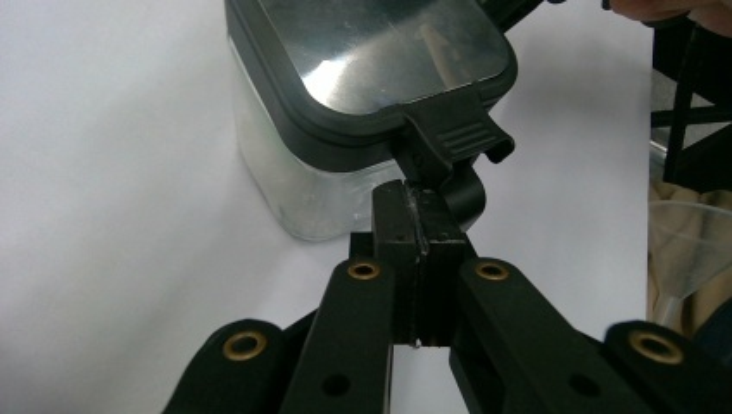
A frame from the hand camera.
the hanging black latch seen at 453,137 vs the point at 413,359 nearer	the hanging black latch seen at 453,137
